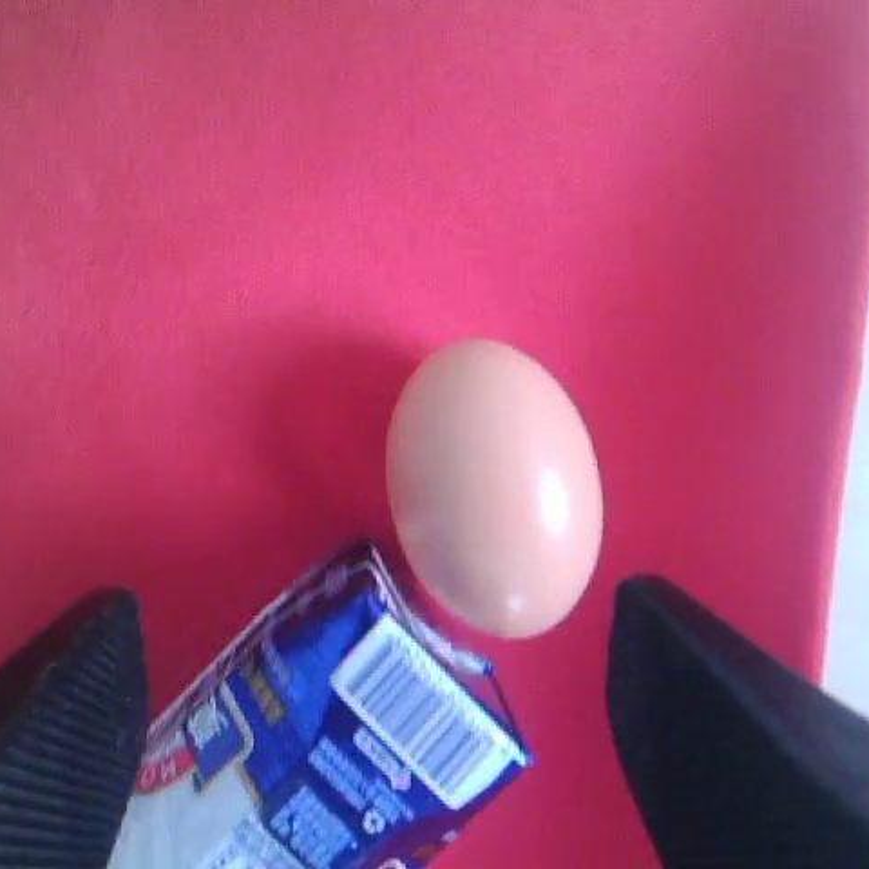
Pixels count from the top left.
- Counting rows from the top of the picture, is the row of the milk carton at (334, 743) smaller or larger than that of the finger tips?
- Larger.
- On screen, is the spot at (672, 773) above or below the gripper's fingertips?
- Below.
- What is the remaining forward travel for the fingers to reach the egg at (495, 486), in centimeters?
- About 4.2 centimeters.
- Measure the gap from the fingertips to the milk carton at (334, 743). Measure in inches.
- About 1.6 inches.
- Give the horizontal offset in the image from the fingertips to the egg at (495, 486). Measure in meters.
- 0.022 meters to the right.
